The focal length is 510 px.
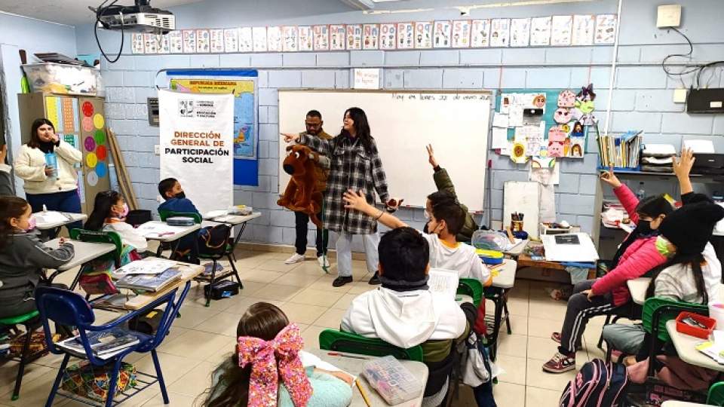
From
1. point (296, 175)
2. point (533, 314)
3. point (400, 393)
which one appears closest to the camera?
point (400, 393)

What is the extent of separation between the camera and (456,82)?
4.91 meters

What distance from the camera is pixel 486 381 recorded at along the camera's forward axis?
7.82ft

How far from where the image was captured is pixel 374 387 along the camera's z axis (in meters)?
1.62

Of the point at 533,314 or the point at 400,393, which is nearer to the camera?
the point at 400,393

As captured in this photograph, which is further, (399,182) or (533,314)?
(399,182)

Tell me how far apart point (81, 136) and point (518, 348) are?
535 cm

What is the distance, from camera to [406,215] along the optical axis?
5.30 m

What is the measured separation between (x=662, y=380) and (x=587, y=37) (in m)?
3.18

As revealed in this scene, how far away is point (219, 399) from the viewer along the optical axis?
131cm

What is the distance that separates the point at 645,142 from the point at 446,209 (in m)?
2.84

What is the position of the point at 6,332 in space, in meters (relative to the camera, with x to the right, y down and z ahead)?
(-2.33, 0.85, 3.33)

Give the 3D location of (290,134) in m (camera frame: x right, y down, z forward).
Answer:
(-0.70, -0.68, 4.98)

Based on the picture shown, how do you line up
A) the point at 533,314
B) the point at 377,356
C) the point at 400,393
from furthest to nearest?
1. the point at 533,314
2. the point at 377,356
3. the point at 400,393

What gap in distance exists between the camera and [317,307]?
4191mm

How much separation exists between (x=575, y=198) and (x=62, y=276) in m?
4.96

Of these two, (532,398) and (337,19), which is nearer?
(532,398)

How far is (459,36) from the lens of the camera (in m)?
4.84

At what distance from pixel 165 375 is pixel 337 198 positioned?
2.19m

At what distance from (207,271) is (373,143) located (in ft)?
6.35

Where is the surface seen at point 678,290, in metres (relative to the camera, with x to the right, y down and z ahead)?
(1.53, 0.42, 2.46)

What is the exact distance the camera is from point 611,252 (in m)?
4.75

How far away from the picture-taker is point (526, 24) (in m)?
4.62
